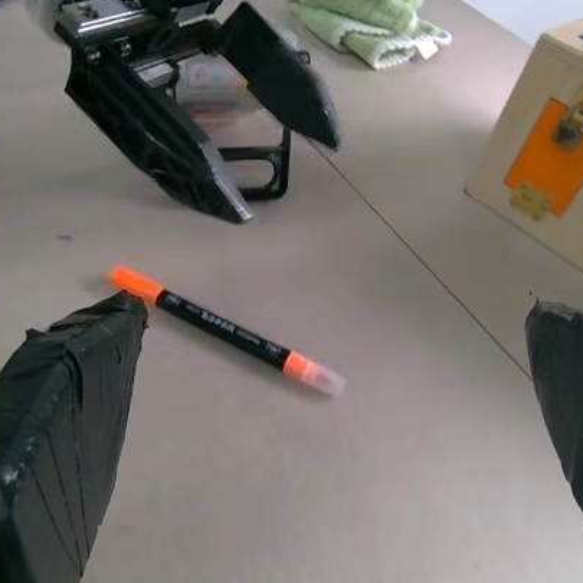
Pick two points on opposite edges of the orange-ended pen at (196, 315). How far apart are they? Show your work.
Real size ≈ 14.4 cm
Edges: (111, 273), (342, 388)
Apparent size = sqrt((342 - 111)^2 + (388 - 273)^2) = 258 px
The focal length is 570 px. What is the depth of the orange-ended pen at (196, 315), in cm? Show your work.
Distance = focal length * real size / apparent size = 570 * 14.4 / 258 = 31.8 cm
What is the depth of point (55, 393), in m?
0.067
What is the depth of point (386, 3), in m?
0.541
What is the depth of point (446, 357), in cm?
32.6
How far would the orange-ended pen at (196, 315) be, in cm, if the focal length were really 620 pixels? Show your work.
Distance = focal length * real size / apparent size = 620 * 14.4 / 258 = 34.6 cm
